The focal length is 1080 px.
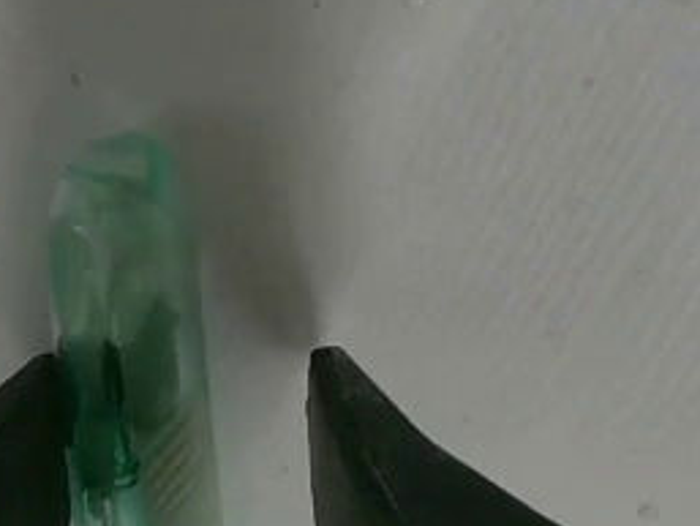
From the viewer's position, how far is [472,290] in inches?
6.33

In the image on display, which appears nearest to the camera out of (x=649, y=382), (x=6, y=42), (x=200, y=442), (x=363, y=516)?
(x=363, y=516)

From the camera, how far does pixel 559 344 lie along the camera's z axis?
171mm

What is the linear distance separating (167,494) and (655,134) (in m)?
0.08

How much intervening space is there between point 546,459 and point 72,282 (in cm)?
9.0

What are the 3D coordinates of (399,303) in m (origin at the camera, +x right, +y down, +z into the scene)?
(0.007, 0.006, 0.159)

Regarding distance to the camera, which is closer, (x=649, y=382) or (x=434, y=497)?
(x=434, y=497)

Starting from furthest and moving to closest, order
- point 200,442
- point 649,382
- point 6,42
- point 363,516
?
point 649,382, point 200,442, point 6,42, point 363,516

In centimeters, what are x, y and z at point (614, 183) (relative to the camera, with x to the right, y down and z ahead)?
(3.7, -1.1, 15.6)

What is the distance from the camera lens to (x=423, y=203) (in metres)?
0.15

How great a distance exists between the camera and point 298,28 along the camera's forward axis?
131 millimetres

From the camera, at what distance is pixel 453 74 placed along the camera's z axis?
140 mm

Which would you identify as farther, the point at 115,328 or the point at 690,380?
the point at 690,380

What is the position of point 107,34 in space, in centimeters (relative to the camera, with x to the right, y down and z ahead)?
(-2.9, -2.7, 12.4)

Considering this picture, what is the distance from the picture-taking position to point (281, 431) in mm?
167

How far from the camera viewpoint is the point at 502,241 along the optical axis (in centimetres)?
15.7

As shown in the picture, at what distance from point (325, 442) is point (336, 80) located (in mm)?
46

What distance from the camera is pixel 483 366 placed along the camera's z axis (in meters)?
0.17

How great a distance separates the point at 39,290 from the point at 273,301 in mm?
33

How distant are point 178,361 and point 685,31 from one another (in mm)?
79

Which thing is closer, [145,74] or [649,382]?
[145,74]

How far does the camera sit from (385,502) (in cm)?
9.2

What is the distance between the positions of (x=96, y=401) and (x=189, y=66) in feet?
0.15
